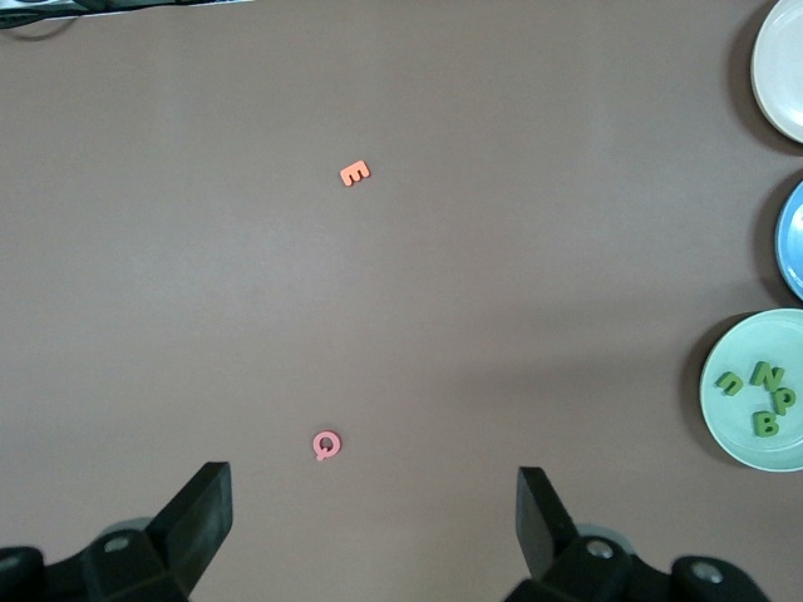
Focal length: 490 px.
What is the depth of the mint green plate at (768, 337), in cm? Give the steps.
Actual size ≈ 18.1 cm
Opposite edges: (751, 316), (751, 465)
Size in pixels = 465 - 316 = 149 px
Distance from the camera = focal length × actual size / size in pixels = 490 × 18.1 / 149 = 59.5 cm
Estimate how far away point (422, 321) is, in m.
0.599
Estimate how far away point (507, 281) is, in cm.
59.6
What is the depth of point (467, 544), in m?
0.613
